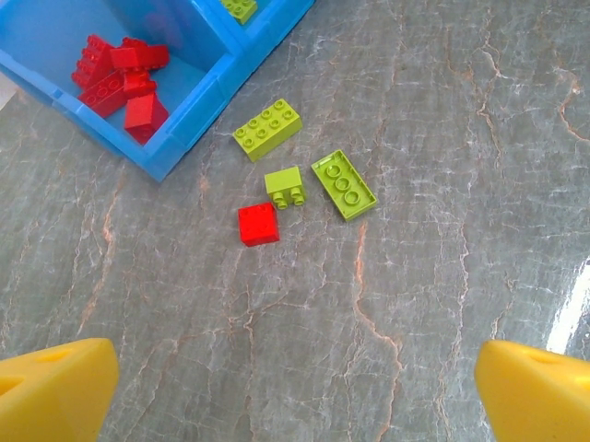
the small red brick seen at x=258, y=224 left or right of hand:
left
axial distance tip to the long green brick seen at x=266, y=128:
29.3cm
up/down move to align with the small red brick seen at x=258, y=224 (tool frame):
6.9cm down
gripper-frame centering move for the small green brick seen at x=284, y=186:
1.0cm left; 3.8cm down
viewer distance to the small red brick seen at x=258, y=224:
32.0cm
